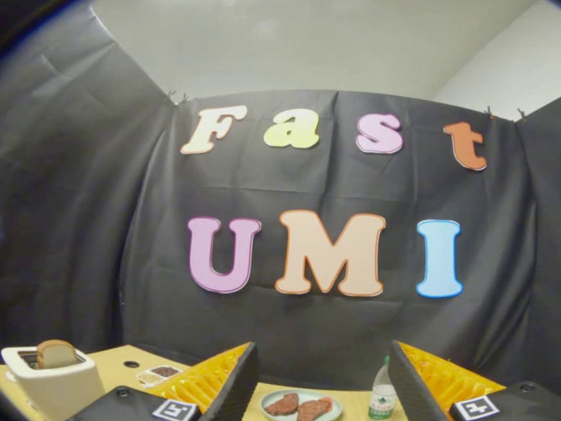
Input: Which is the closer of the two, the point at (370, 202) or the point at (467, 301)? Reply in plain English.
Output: The point at (467, 301) is closest.
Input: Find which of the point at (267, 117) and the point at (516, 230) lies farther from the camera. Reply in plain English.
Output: My answer is the point at (267, 117).
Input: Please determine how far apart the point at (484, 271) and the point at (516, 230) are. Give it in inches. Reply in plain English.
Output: They're about 9.0 inches apart.
